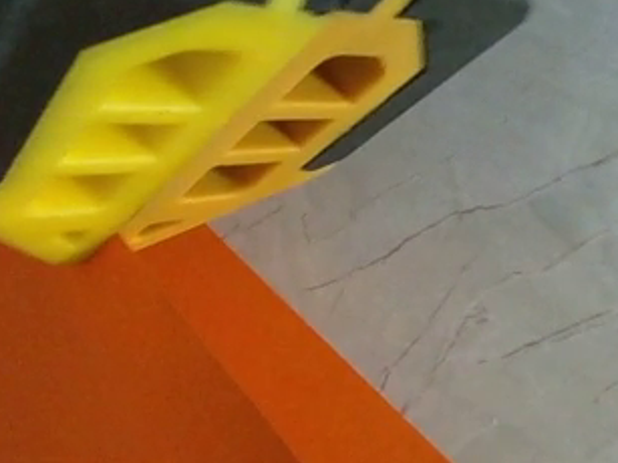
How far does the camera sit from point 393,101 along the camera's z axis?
88 mm

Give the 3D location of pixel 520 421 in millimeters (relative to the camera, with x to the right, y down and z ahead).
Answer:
(33, 30, 119)

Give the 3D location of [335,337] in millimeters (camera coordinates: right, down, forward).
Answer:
(4, 17, 127)

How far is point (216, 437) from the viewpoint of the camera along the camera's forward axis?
4.85 inches

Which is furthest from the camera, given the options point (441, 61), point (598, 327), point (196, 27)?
point (598, 327)

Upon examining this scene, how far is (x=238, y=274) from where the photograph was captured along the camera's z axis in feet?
0.43

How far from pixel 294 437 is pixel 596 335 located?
50 mm

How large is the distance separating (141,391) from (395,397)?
40mm

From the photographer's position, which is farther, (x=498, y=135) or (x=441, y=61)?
(x=498, y=135)

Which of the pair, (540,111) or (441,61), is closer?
(441,61)

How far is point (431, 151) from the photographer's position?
0.428 feet

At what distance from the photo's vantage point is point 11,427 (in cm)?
13.3

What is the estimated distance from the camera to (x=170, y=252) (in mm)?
134

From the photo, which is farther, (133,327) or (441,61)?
(133,327)

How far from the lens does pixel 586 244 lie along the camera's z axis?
0.12m

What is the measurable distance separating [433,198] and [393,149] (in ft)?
0.04

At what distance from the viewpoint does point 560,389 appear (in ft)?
0.39

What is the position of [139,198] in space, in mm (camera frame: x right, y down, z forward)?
(-18, -3, 89)

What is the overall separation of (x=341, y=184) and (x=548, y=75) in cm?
3.9

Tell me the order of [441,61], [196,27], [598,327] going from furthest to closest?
1. [598,327]
2. [441,61]
3. [196,27]

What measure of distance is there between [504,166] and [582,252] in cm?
1.9

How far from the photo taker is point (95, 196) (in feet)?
0.28

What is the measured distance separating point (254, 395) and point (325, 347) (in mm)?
14
